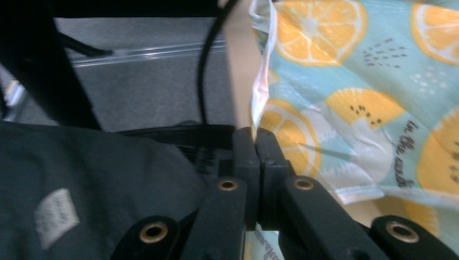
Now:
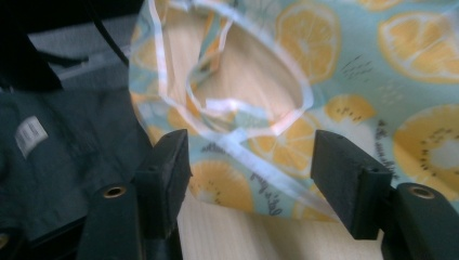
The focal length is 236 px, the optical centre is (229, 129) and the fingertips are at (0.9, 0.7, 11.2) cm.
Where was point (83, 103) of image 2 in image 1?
[124, 166]
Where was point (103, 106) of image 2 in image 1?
[149, 176]
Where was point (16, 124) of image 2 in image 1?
[39, 194]
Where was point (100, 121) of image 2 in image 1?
[143, 201]
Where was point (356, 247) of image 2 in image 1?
out of view
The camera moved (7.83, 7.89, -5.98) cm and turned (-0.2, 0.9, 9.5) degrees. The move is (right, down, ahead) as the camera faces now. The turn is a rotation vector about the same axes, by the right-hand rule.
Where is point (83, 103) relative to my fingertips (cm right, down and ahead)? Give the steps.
Match in image 1: (124, 166)
Lens distortion: small
Corrected for the turn = (124, 166) rotated by (0.2, -0.9, -9.5) degrees = (127, 183)
Parallax in y = 183 - 103 = 80 px
Pixels from centre = 183 - 129 = 54 px
Depth = (focal length * move down - pixels from centre * move ahead) / parallax = (236 * 7.89 - 54 * (-5.98)) / 80 = (1862.04 - (-322.92)) / 80 = 2184.96 / 80 = 27.3 cm
Right of the camera = (x - centre x) * depth / focal length = (83 - 229) * 27.3 / 236 = -16.9 cm
Down from the camera = (y - centre y) * depth / focal length = (103 - 129) * 27.3 / 236 = -3.0 cm
From the fingertips = (right, down, depth) - fingertips = (-16.9, -3.0, 27.3) - (0.9, 0.7, 11.2) = (-17.8, -3.7, 16.1) cm
Would closing now pinch that exact spot? no
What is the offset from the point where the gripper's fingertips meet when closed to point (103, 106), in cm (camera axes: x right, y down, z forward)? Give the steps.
Match in image 1: (149, 176)
Lens distortion: small
Corrected for the turn = (149, 176) rotated by (0.2, -0.9, -9.5) degrees = (154, 188)
Parallax in y = 188 - 106 = 82 px
Pixels from centre = 188 - 129 = 59 px
Depth = (focal length * move down - pixels from centre * move ahead) / parallax = (236 * 7.89 - 59 * (-5.98)) / 82 = (1862.04 - (-352.82)) / 82 = 2214.86 / 82 = 27.0 cm
Right of the camera = (x - centre x) * depth / focal length = (103 - 229) * 27.0 / 236 = -14.4 cm
Down from the camera = (y - centre y) * depth / focal length = (106 - 129) * 27.0 / 236 = -2.6 cm
From the fingertips = (right, down, depth) - fingertips = (-14.4, -2.6, 27.0) - (0.9, 0.7, 11.2) = (-15.3, -3.3, 15.8) cm
Would closing now pinch that exact spot? no
